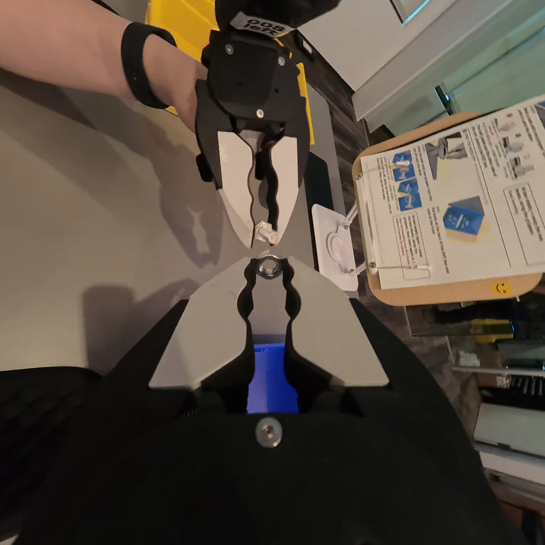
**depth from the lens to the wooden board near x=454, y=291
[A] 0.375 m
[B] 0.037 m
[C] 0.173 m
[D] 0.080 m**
[A] 0.375 m

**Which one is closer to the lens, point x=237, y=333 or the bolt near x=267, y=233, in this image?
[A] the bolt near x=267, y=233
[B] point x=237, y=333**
[B] point x=237, y=333

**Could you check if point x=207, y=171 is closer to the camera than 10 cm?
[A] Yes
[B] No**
[B] No

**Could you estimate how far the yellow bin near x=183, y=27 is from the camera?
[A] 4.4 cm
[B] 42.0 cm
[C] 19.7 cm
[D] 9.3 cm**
[B] 42.0 cm

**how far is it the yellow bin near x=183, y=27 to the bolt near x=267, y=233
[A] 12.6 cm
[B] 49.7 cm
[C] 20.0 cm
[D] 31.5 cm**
[B] 49.7 cm

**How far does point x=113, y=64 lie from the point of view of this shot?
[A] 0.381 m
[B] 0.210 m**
[B] 0.210 m

